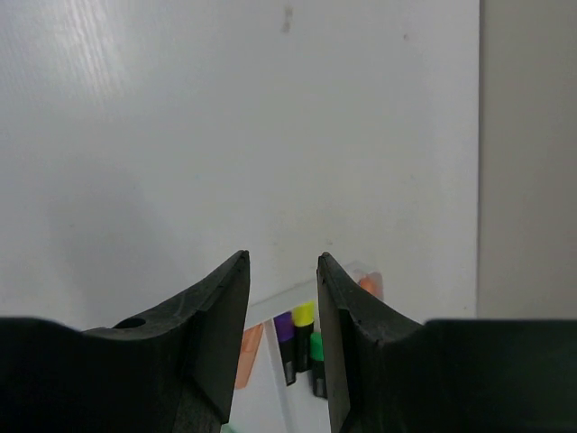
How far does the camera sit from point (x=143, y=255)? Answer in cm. about 34.8 centimetres
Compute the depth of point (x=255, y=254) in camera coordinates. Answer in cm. about 40.8 centimetres
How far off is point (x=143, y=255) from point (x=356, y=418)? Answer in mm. about 322 millimetres
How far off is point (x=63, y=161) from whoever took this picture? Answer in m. about 0.299 metres
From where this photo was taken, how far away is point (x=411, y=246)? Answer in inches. about 21.0 inches
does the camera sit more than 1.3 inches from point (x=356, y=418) yes
